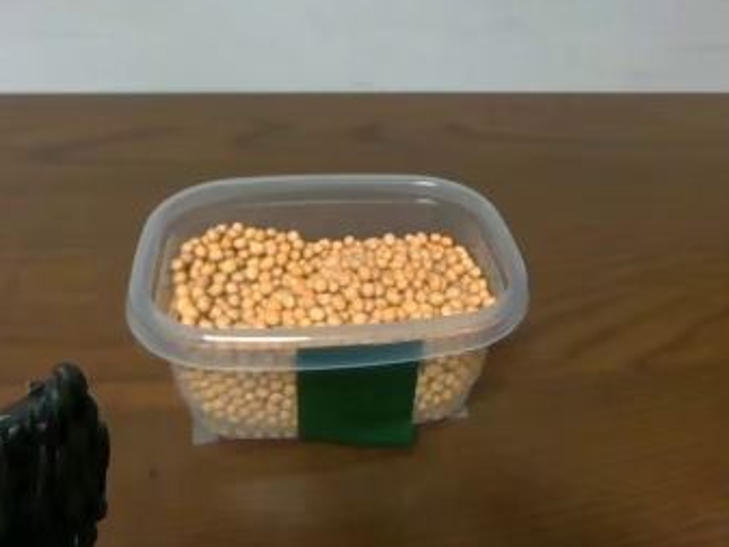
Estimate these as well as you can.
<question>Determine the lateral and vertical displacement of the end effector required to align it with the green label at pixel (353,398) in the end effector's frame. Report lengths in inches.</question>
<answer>It's 1.3in to the left and 4.6in down.</answer>
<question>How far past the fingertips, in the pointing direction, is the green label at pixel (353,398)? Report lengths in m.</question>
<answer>0.142m along the approach axis.</answer>
